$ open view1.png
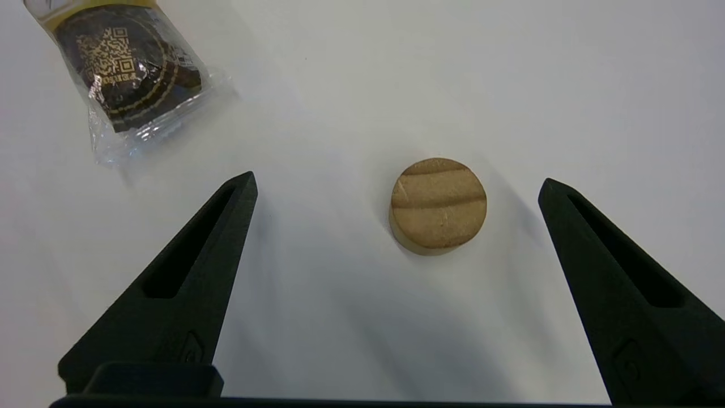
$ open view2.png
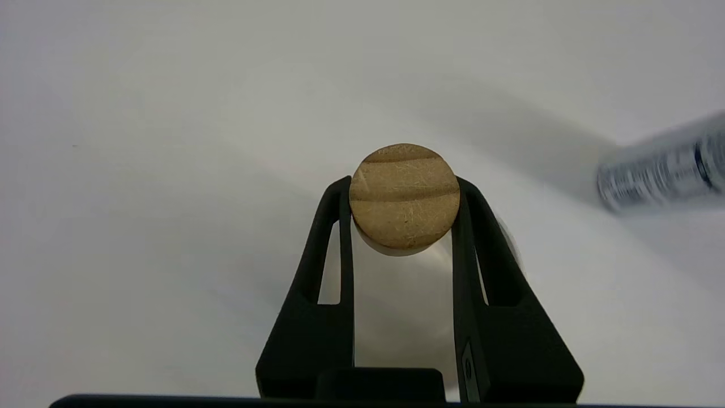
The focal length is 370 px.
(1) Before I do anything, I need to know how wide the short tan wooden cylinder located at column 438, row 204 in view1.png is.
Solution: 3.3 centimetres
